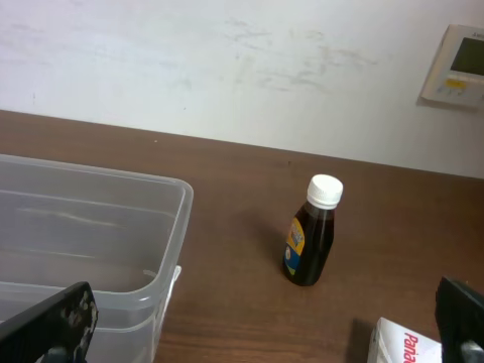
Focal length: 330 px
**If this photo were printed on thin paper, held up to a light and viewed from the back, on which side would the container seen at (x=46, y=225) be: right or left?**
right

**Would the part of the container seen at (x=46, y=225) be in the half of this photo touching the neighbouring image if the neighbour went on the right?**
no

